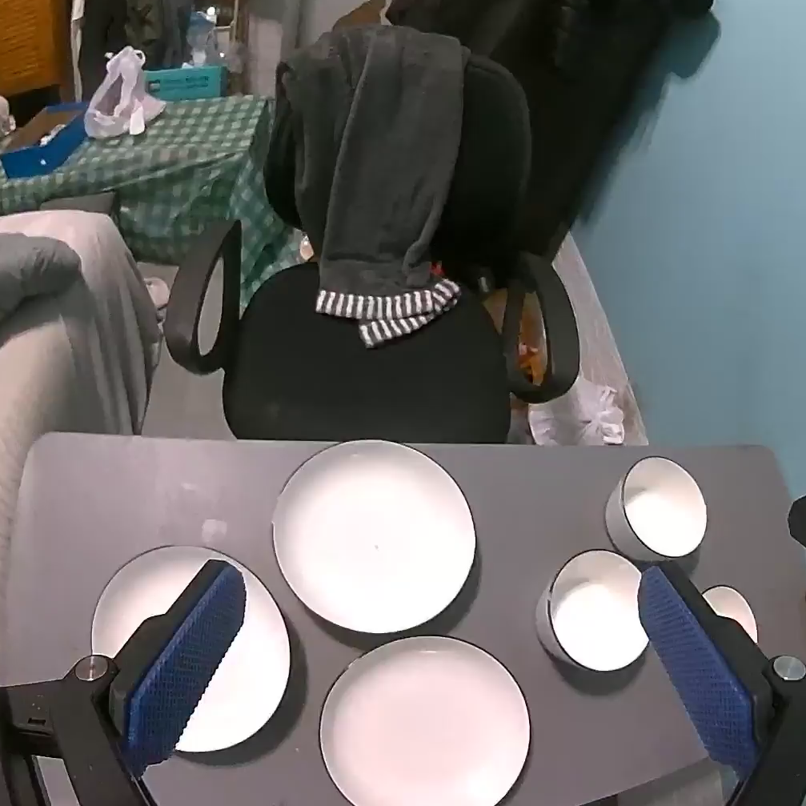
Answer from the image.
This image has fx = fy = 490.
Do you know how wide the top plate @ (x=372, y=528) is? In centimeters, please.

17 centimeters

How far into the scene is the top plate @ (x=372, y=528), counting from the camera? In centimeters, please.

43 centimeters

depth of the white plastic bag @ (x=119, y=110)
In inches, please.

41 inches

